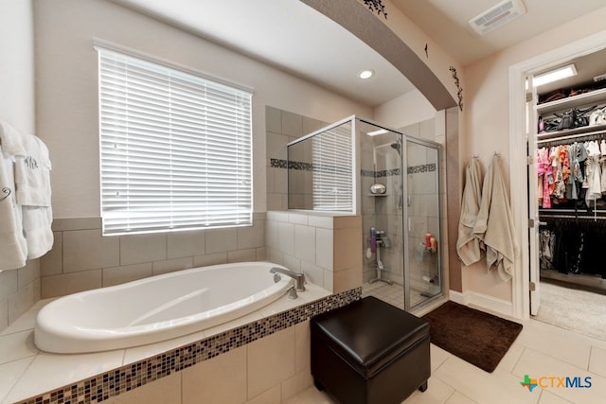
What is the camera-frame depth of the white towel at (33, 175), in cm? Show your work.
Edges: (32, 134), (32, 206)
Physical size across the view ≈ 33.3 cm
Apparent size = 206 - 134 = 72 px
Focal length ≈ 220 px
Depth = focal length × physical size / apparent size = 220 × 33.3 / 72 = 101.7 cm
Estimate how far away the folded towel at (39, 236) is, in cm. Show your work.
Edges: (36, 206), (38, 258)
Physical size across the view ≈ 24.2 cm
Apparent size = √((38 - 36)² + (258 - 206)²) = 52 px
Depth = focal length × physical size / apparent size = 220 × 24.2 / 52 = 102.4 cm
